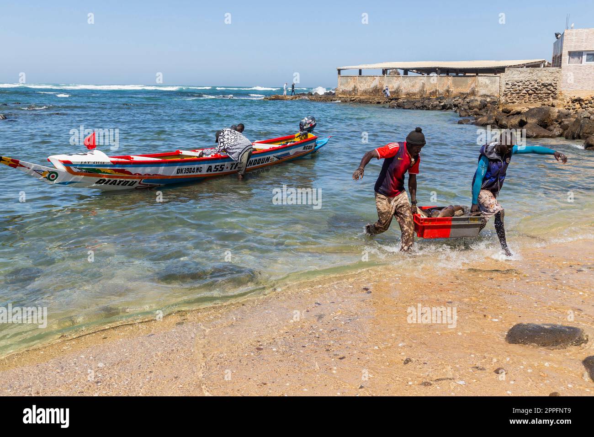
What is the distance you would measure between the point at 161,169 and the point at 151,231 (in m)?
3.80

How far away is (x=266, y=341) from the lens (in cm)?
504

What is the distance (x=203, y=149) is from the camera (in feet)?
49.6

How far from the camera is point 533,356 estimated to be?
4.46m

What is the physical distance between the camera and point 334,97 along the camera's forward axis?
5894 centimetres

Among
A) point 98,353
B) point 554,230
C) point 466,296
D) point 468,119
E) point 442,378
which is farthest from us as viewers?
point 468,119

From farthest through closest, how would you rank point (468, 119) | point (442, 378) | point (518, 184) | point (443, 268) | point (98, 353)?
point (468, 119) > point (518, 184) > point (443, 268) > point (98, 353) > point (442, 378)

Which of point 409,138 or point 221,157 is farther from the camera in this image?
point 221,157

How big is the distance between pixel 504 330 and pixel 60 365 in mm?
4809

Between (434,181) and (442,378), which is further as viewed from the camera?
(434,181)

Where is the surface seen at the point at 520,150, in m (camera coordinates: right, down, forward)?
(3.31, -1.01, 6.68)

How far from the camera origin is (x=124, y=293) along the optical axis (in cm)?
649

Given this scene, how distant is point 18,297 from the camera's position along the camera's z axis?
6363 millimetres

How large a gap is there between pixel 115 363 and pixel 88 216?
6.49 m

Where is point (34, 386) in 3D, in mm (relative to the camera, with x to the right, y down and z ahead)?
(-2489, 1594, 4270)

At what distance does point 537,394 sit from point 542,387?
0.42 feet

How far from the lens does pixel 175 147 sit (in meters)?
19.0

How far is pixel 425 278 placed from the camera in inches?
265

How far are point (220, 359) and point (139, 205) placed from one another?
752 centimetres

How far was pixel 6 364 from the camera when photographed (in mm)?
4746

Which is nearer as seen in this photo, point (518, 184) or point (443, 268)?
point (443, 268)

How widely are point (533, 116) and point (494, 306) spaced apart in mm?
24386
